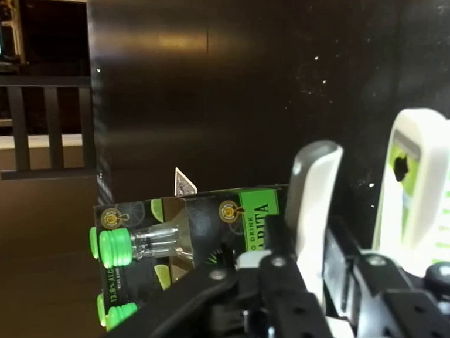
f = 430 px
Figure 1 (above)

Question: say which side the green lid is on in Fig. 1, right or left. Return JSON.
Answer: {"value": "left"}

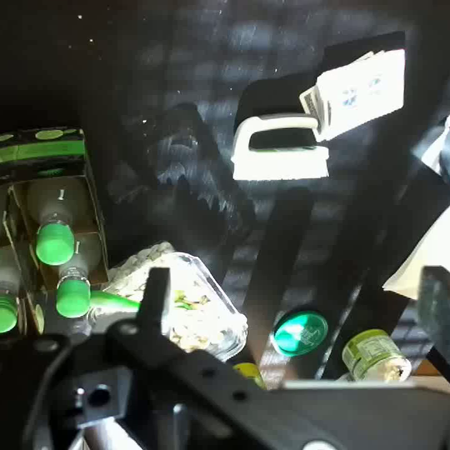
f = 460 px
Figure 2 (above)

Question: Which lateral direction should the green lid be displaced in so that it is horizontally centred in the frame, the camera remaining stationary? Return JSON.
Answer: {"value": "left"}

